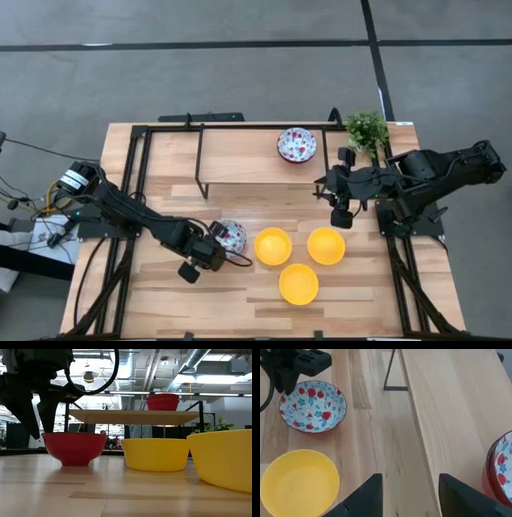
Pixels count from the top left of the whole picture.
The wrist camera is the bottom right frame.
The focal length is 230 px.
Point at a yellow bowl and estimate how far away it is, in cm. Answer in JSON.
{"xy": [298, 485], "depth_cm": 39.8}
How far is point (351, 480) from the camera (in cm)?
42.3
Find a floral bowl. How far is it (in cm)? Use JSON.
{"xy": [313, 405], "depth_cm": 46.7}
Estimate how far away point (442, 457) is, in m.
0.312
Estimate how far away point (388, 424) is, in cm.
49.6
